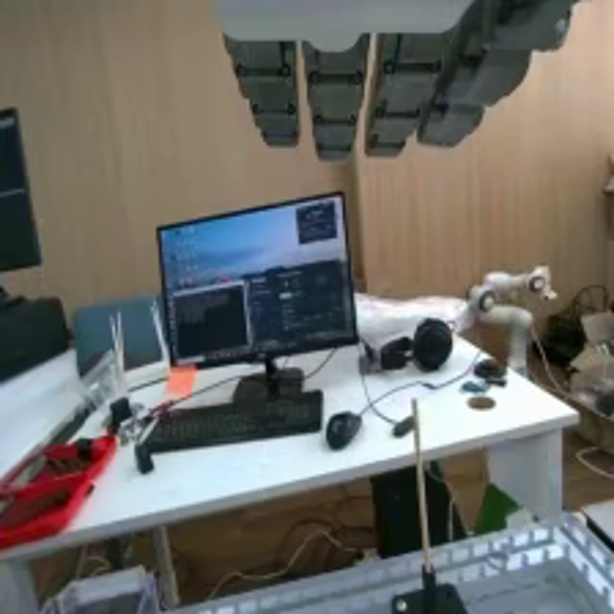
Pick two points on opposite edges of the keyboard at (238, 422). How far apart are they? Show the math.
Real size ~ 44.8 cm
Edges: (148, 434), (322, 411)
Apparent size = sqrt((322 - 148)**2 + (434 - 411)**2) = 176 px
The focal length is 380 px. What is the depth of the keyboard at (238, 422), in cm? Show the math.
Distance = focal length * real size / apparent size = 380 * 44.8 / 176 = 96.7 cm
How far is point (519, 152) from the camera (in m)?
2.71
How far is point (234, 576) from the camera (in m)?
1.63
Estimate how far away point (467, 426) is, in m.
0.79
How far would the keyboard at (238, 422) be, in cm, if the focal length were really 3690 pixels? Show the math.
Distance = focal length * real size / apparent size = 3690 * 44.8 / 176 = 939.3 cm
